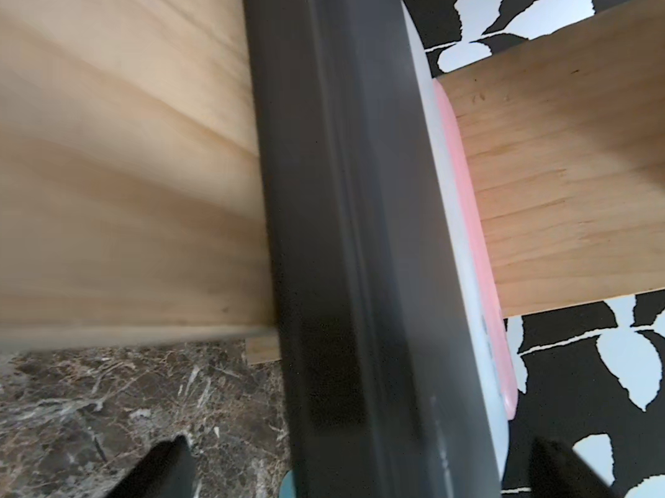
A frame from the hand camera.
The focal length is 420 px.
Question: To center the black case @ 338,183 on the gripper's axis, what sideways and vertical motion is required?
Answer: It's 0.6 cm to the left and 6.0 cm up in the gripper's frame.

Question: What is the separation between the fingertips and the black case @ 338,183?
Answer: Around 6.1 cm, I'd say.

